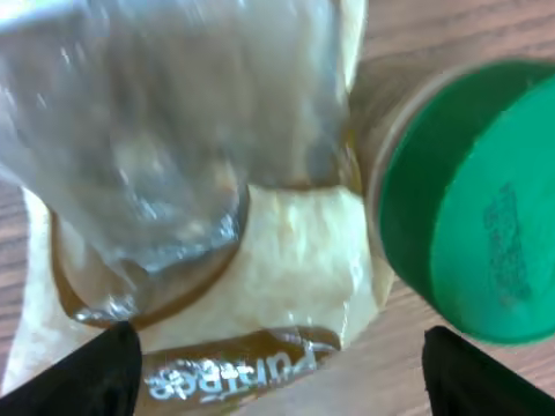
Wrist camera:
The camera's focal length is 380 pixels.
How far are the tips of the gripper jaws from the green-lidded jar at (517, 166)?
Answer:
65 millimeters
